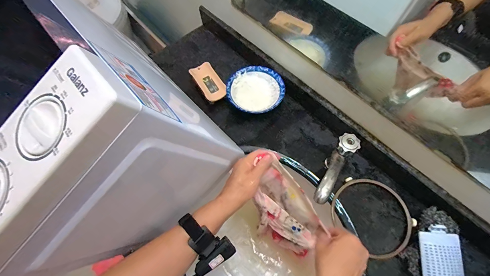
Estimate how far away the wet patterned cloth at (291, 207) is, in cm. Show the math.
Endpoints: (260, 180), (313, 247)
True size ~ 16.3 cm
Size in pixels = sqrt((313 - 260)**2 + (247 - 180)**2) = 85 px
Focal length ~ 240 px
Depth = focal length * true size / size in pixels = 240 * 16.3 / 85 = 46.0 cm
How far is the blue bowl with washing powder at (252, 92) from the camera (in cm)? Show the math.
Endpoints: (226, 89), (285, 89)
True size ~ 15.2 cm
Size in pixels = 285 - 226 = 59 px
Depth = focal length * true size / size in pixels = 240 * 15.2 / 59 = 61.8 cm
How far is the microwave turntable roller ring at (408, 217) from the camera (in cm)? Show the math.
Endpoints: (340, 186), (406, 246)
True size ~ 18.0 cm
Size in pixels = sqrt((406 - 340)**2 + (246 - 186)**2) = 89 px
Depth = focal length * true size / size in pixels = 240 * 18.0 / 89 = 48.5 cm
